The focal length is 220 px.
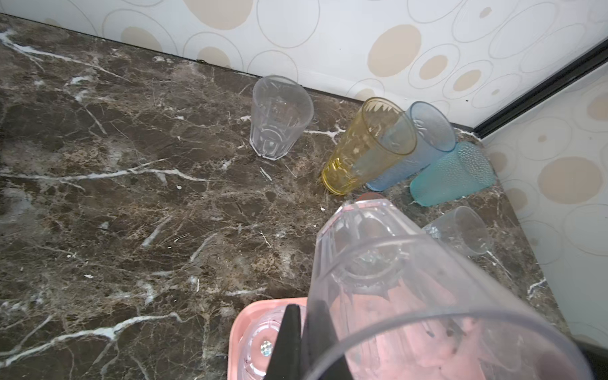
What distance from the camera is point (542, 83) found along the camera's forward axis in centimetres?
56.1

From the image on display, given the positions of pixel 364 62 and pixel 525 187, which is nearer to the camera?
pixel 364 62

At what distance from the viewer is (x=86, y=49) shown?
325 millimetres

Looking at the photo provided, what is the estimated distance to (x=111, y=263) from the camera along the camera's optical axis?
0.24 meters

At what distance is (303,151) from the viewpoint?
395mm

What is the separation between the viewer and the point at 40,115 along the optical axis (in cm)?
27.1

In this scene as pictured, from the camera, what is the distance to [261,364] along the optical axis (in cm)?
24.7

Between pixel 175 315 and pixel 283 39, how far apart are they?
0.43 meters

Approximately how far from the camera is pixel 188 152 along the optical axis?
320mm

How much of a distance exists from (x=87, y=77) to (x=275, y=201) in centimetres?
30.0

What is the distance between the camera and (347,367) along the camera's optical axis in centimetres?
6.3

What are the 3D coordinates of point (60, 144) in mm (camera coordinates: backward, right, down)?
(-267, -287, -50)

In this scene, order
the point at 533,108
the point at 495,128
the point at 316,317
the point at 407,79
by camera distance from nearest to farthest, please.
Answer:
the point at 316,317
the point at 407,79
the point at 533,108
the point at 495,128

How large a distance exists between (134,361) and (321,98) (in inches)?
18.12

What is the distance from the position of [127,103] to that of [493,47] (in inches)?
26.78

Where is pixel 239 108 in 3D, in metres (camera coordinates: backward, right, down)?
(-0.381, -0.108, -0.128)

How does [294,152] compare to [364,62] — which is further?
[364,62]

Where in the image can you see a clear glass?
(403, 303)
